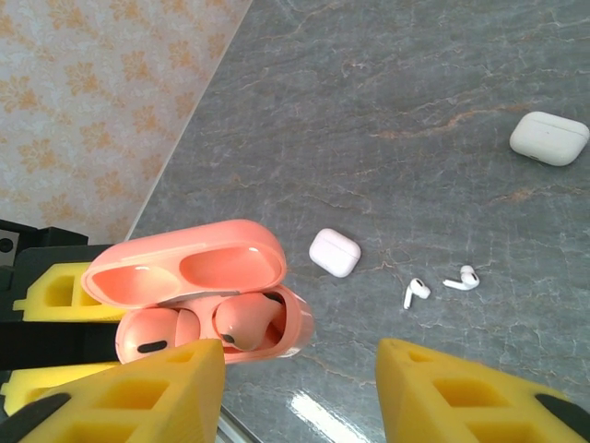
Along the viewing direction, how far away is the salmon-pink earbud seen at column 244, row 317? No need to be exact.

~10 cm

